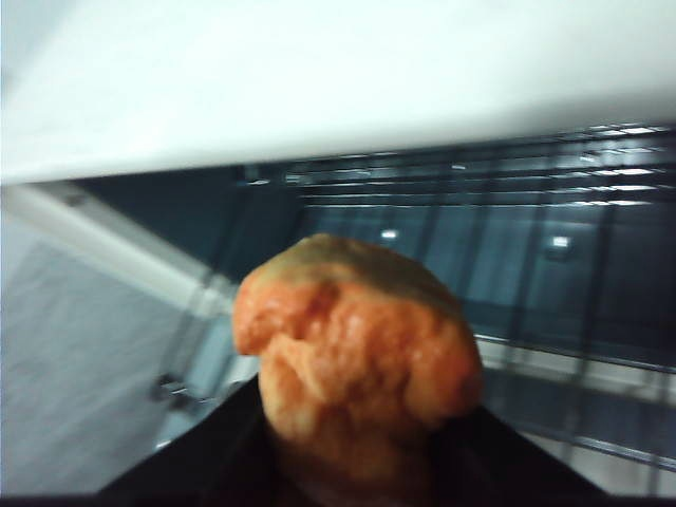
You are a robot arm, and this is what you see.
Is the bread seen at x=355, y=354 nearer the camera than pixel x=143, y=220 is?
yes
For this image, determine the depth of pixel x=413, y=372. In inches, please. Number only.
3.1
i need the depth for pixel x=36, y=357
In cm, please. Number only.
49.7
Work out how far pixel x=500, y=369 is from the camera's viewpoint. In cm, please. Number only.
21.7
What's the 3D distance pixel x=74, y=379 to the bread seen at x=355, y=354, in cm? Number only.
45.4
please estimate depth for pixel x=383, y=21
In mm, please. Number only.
76
